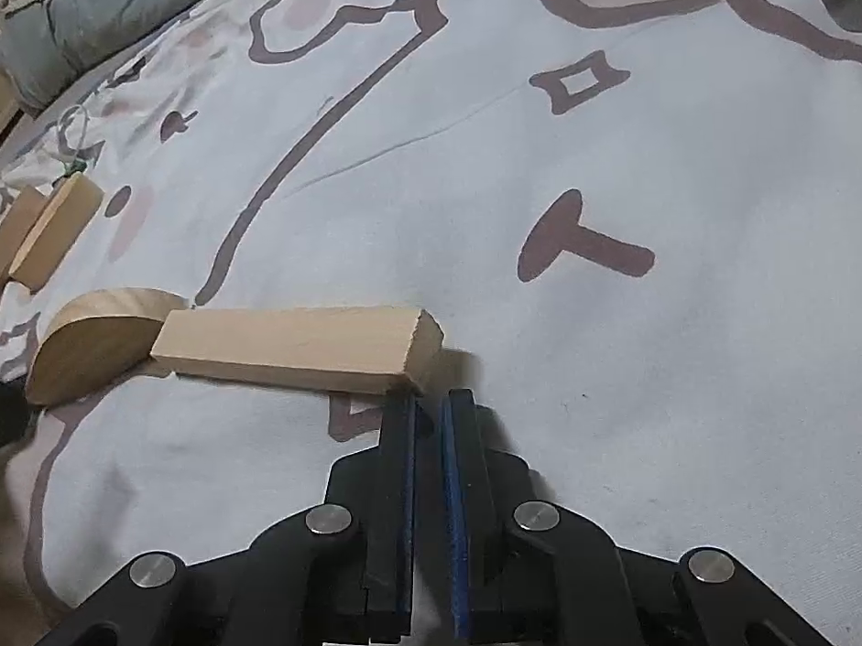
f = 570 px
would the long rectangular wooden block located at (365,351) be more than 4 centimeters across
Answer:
No.
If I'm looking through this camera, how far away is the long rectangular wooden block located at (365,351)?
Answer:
It's roughly 12.2 centimeters from the lens.
